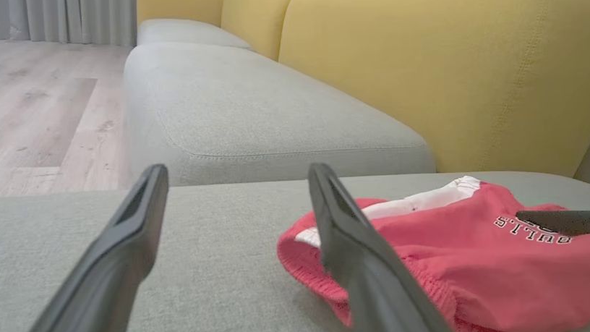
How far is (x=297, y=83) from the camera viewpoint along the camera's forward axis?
989mm

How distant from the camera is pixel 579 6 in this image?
2.205 feet

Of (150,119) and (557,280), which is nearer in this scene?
(557,280)

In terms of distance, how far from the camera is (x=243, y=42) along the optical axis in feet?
6.153

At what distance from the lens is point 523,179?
23.74 inches

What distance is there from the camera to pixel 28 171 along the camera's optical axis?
0.973 metres

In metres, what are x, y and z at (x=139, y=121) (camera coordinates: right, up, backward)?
(-0.353, 0.100, -0.757)

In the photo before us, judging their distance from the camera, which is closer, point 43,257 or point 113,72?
point 43,257

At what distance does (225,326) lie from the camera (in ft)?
0.690

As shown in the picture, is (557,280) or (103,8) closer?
(557,280)

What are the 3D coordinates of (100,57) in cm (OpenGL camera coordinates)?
(-151.9, 85.2, -252.7)

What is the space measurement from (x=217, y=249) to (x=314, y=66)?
3.769ft

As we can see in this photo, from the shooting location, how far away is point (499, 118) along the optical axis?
72.8 centimetres

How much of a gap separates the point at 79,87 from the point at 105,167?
1.005 metres

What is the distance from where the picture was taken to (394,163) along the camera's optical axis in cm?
74.0

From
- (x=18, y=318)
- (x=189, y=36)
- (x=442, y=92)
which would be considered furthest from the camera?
(x=189, y=36)

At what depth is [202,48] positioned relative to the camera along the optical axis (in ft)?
4.071

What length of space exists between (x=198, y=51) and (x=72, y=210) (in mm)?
994

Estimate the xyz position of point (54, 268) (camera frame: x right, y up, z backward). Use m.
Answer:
(-0.165, -0.072, -0.224)

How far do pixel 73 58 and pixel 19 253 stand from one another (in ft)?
9.055

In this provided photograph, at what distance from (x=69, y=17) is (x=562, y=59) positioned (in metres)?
3.498

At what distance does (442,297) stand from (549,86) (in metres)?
0.662

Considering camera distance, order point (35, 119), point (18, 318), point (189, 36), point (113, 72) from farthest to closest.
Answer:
1. point (113, 72)
2. point (189, 36)
3. point (35, 119)
4. point (18, 318)
